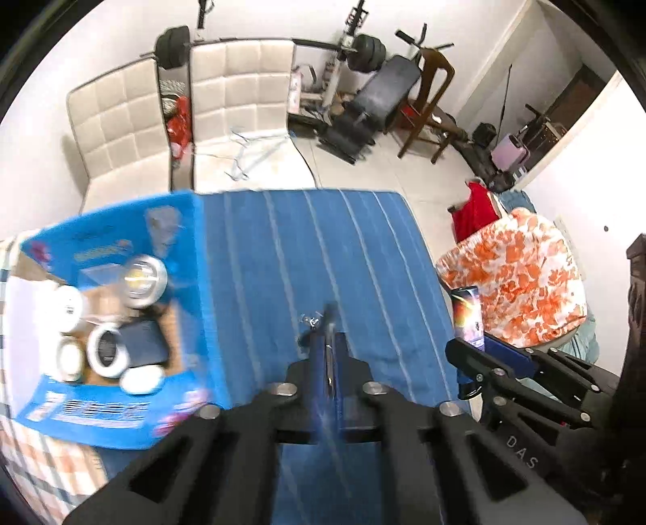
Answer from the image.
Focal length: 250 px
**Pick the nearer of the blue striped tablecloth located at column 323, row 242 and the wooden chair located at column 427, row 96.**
Between the blue striped tablecloth located at column 323, row 242 and the wooden chair located at column 427, row 96, the lens is nearest to the blue striped tablecloth.

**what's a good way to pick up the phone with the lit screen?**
grip it gently by its side edges and don't press on the screen.

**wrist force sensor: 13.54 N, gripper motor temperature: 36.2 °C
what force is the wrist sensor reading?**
the wrist force sensor reads 13.54 N.

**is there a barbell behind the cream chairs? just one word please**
yes

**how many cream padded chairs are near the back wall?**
two chairs

